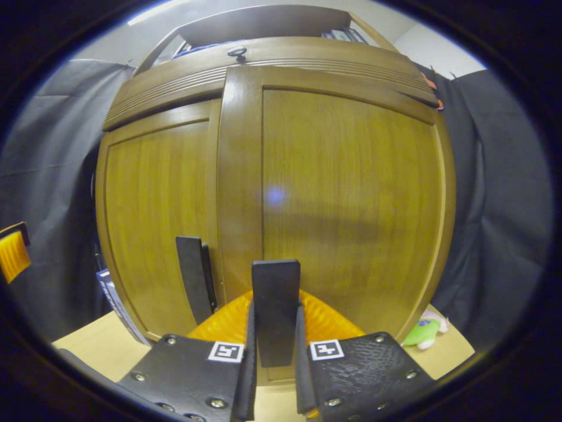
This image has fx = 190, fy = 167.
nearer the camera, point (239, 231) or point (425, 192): point (239, 231)
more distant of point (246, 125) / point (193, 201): point (193, 201)
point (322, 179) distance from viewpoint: 17.5 centimetres
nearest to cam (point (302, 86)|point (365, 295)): point (302, 86)
